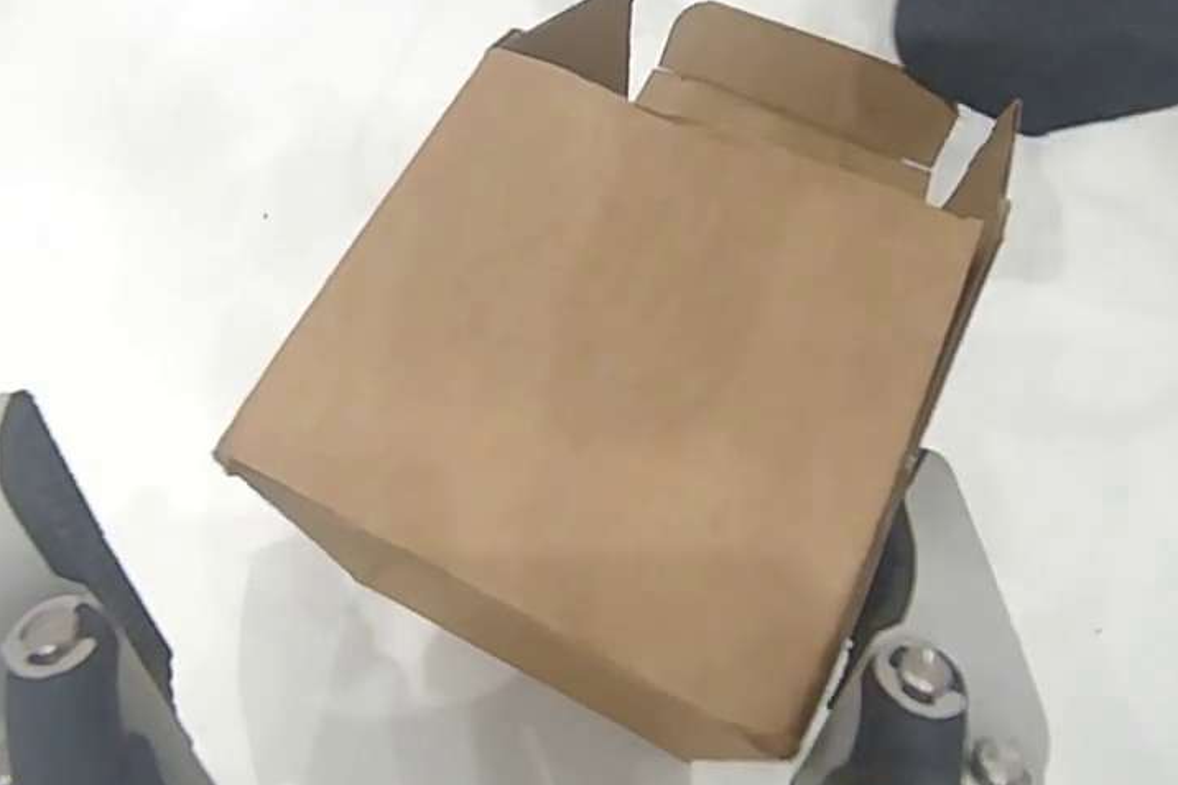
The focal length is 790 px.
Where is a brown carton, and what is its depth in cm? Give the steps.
Position in the image: (604, 397)
Opposite edges: (364, 232), (910, 461)
Span in pixels = sqrt((910 - 364)^2 + (461 - 232)^2) = 592 px
Physical span ≈ 8.2 cm
Distance = focal length * physical span / span in pixels = 790 * 8.2 / 592 = 10.9 cm
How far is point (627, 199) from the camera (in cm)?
11.7
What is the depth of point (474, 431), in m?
0.102
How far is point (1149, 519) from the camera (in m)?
0.170
